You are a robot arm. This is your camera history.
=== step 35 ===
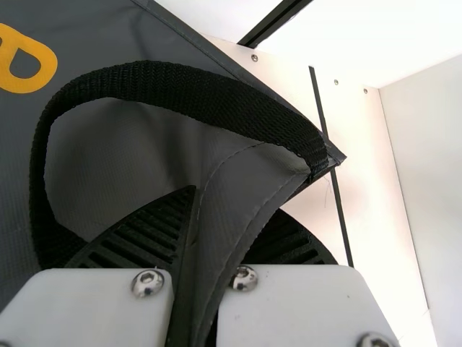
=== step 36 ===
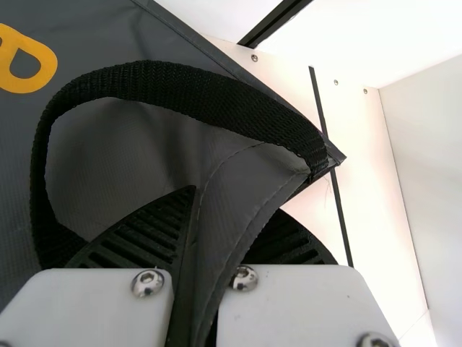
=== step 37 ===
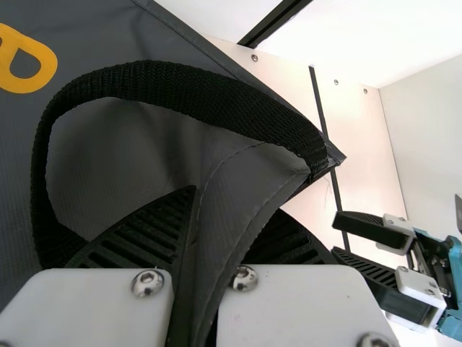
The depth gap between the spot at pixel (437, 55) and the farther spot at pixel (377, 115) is 4.8 in.
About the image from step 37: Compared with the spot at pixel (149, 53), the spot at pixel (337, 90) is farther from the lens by 13.3 in.
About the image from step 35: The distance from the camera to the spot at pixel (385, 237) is 25.3 in.
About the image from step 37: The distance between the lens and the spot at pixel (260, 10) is 16.3 in.
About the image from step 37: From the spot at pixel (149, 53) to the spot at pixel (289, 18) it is 9.7 in.
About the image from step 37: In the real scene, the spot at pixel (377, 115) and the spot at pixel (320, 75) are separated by 9.5 in, point to point.
